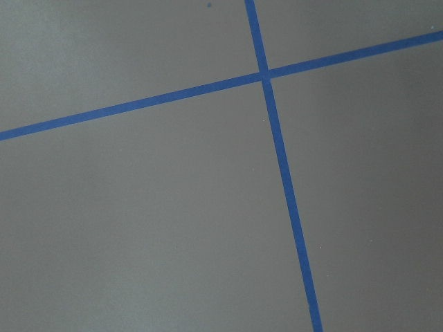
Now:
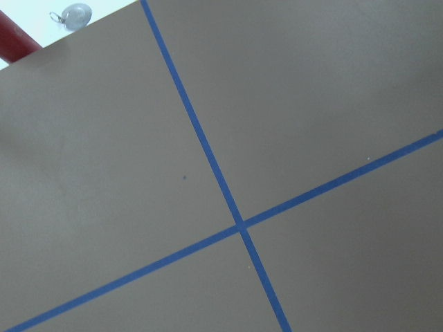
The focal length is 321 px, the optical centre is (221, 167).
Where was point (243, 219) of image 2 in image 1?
[269, 68]
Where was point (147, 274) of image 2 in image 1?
[148, 107]
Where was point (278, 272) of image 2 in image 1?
[294, 132]
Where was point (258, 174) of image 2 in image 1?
[299, 19]
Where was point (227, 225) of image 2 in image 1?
[249, 70]
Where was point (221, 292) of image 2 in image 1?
[226, 141]
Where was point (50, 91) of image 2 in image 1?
out of view
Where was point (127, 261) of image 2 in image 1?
[127, 89]
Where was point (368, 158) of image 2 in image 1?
[432, 27]
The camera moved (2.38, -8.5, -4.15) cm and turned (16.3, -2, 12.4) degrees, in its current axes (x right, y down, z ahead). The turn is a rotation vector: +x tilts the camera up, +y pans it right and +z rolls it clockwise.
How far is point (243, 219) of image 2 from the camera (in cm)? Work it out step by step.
Match in image 1: (269, 68)
Lens distortion: small
With the camera's turn undone = (269, 68) rotated by (-16.3, 2, -12.4) degrees = (266, 153)
Parallax in y = 153 - 219 = -66 px
Pixels from centre = 153 - 167 = -14 px
Depth = (focal length * move down - pixels from centre * move ahead) / parallax = (321 * (-8.5) - (-14) * (-4.15)) / (-66) = (-2728.5 - 58.1) / (-66) = -2786.6 / (-66) = 42.2 cm
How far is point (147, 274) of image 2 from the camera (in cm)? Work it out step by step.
Match in image 1: (148, 107)
Lens distortion: small
With the camera's turn undone = (148, 107) rotated by (-16.3, 2, -12.4) degrees = (159, 214)
Parallax in y = 214 - 274 = -60 px
Pixels from centre = 214 - 167 = 47 px
Depth = (focal length * move down - pixels from centre * move ahead) / parallax = (321 * (-8.5) - 47 * (-4.15)) / (-60) = (-2728.5 - (-195.05)) / (-60) = -2533.45 / (-60) = 42.2 cm
